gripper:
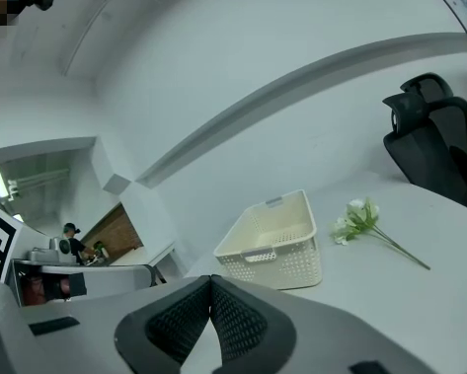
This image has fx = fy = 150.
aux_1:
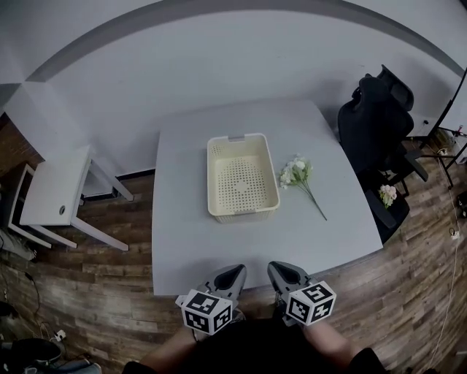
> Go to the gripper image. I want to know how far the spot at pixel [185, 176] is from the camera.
About 1.321 metres
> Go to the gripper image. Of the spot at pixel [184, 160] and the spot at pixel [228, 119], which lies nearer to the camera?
The spot at pixel [228, 119]
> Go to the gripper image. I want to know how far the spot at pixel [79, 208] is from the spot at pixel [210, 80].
About 3.361 metres
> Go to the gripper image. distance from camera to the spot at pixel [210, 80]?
About 0.960 metres
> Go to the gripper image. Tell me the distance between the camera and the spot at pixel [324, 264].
About 0.338 metres
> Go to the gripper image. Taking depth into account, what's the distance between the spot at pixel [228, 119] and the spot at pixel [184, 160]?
About 0.531 metres
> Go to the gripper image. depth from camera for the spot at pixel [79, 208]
About 2.060 metres
